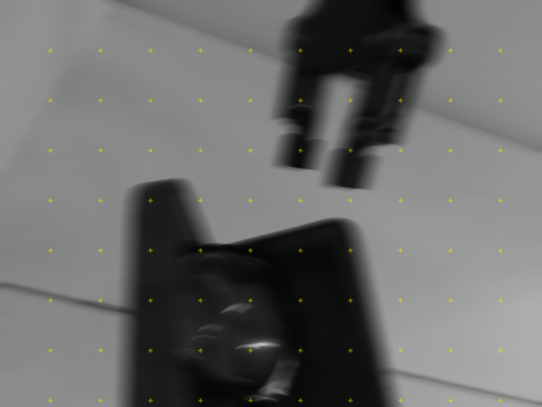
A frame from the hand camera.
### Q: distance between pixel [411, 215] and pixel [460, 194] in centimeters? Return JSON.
{"answer_cm": 8.2}

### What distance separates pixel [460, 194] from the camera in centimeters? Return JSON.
{"answer_cm": 60.5}

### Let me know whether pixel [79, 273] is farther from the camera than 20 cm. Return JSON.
{"answer": true}

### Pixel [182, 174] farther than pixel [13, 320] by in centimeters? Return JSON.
{"answer_cm": 12.1}

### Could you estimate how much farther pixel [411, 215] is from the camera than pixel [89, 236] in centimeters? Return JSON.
{"answer_cm": 11.5}

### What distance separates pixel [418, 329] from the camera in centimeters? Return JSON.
{"answer_cm": 48.3}

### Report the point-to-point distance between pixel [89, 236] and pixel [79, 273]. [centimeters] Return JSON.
{"answer_cm": 3.6}

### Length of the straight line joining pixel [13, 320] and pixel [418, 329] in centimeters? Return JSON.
{"answer_cm": 34.6}

